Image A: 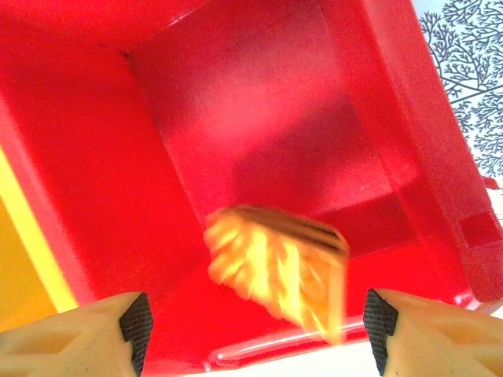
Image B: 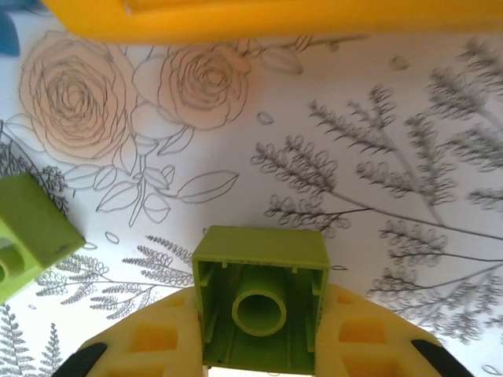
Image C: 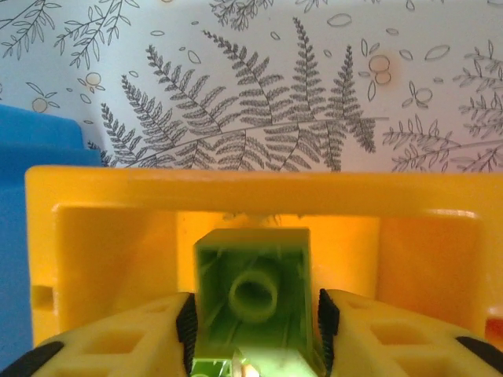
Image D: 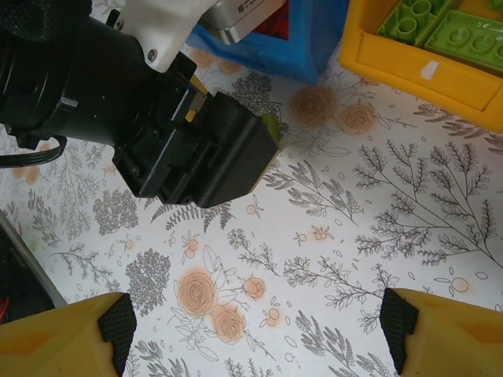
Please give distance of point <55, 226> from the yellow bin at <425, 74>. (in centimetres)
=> 42.1 centimeters.
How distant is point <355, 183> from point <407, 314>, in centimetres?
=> 16.7 centimeters.
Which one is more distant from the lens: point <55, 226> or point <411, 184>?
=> Point <55, 226>.
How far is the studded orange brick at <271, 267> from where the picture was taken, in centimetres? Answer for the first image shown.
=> 11.2 centimeters.
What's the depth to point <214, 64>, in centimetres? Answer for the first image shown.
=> 15.1 centimeters.
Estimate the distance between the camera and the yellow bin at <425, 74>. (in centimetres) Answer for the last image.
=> 19.7 centimeters.
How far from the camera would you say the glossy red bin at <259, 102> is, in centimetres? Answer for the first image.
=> 15.0 centimeters.
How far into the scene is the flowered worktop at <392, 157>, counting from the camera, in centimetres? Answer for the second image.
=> 8.5 centimeters.
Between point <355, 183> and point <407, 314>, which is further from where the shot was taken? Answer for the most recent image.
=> Point <355, 183>.
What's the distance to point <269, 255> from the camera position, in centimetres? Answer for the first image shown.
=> 11.1 centimeters.
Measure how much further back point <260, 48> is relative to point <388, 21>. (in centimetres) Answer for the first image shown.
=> 7.7 centimeters.
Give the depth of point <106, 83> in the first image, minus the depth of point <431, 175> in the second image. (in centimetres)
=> 5.5 centimeters.
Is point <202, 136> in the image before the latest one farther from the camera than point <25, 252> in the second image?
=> Yep.
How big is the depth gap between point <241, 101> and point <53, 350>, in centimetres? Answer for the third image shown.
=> 8.7 centimeters.
